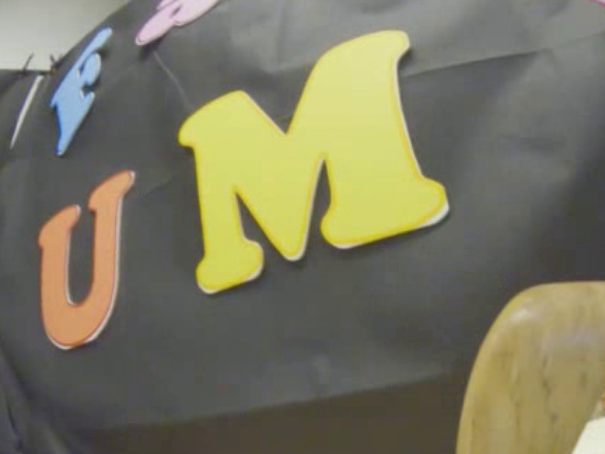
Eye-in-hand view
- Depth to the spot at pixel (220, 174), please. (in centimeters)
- Approx. 62.9 cm.
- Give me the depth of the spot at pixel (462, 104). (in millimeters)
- Approx. 475 mm.
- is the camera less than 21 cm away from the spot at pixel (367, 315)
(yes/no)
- No.
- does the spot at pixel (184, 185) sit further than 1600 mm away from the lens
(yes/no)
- No.
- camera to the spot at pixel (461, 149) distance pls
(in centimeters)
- Approx. 46.1 cm.
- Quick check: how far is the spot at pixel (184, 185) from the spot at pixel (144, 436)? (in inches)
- Approx. 15.9 in.
